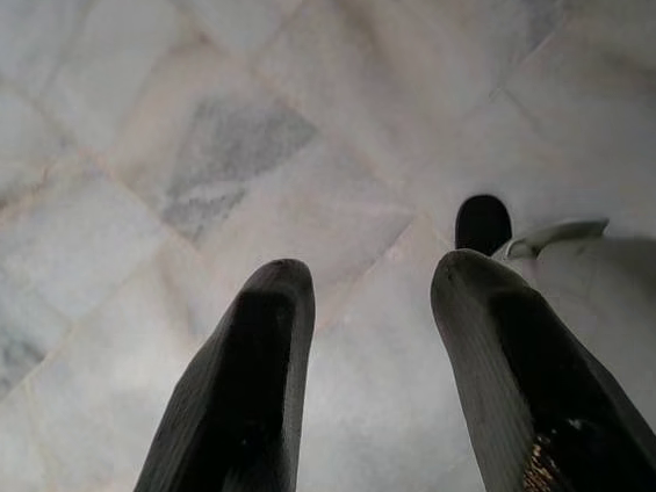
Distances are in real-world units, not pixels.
The Euclidean distance from point (161, 340) to point (454, 44) measures twenty-four inches.
Taking depth into account, point (113, 317) and point (163, 130) are twelve inches apart.
Point (163, 130) appears at a camera distance of twenty-eight inches.
The distance between the lens and point (483, 192) is twenty-four inches.
